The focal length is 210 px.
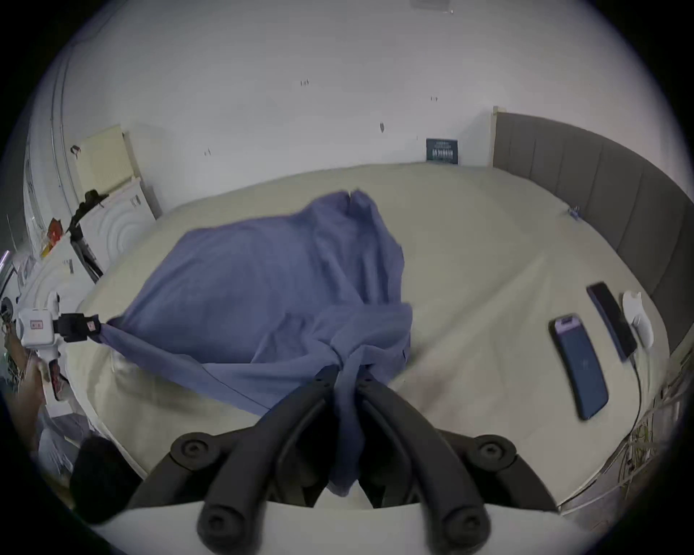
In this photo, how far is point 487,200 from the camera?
0.442 m

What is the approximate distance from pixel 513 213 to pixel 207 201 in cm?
132.2

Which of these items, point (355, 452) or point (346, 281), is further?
point (346, 281)

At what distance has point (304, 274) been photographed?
10.50 inches

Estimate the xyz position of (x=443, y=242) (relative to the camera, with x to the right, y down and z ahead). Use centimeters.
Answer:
(16.8, -6.1, 33.1)

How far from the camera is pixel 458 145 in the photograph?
825 millimetres

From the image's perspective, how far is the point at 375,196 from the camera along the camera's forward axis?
517mm

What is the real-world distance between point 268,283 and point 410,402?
0.224 m

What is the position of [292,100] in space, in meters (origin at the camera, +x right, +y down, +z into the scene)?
(-0.261, -0.850, 0.723)

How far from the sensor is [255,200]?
66.9 centimetres

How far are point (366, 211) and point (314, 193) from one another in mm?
349

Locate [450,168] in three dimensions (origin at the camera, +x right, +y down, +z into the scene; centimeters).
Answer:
(43.5, -46.2, 71.5)

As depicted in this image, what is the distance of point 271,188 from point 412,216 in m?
0.634

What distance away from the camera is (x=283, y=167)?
0.957 meters

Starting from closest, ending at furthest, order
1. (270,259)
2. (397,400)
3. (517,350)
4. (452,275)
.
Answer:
1. (397,400)
2. (517,350)
3. (452,275)
4. (270,259)

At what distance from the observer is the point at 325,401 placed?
2.99 inches

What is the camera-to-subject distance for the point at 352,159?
929mm

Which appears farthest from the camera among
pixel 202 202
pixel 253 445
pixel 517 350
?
pixel 202 202

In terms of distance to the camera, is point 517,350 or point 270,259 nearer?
point 517,350

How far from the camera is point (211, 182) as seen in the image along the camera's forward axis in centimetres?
98.6

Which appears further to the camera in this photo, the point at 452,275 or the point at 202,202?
the point at 202,202

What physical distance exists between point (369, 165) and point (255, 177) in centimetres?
62.7

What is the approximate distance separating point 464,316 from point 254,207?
0.643m
